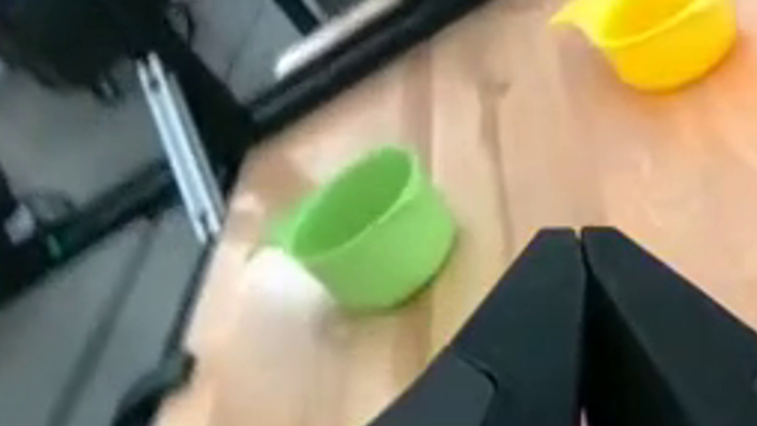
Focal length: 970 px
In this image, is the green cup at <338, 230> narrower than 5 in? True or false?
true
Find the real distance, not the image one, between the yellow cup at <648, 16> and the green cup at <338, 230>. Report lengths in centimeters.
19.2 cm
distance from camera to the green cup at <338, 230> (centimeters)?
49.4 cm
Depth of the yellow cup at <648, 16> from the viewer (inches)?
19.2 in
